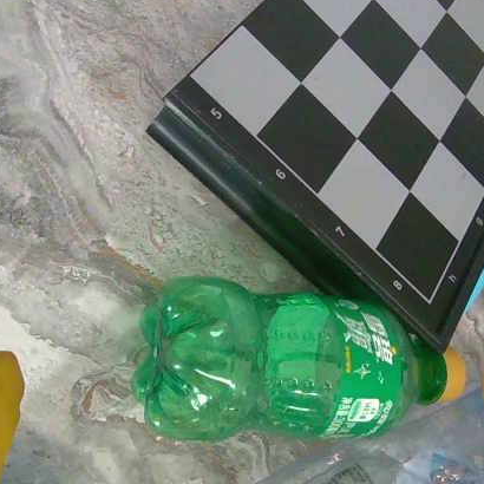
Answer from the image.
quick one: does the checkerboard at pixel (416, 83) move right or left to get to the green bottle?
left

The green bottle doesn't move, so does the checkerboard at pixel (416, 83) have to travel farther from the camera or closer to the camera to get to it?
closer

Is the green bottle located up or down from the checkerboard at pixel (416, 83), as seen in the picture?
down

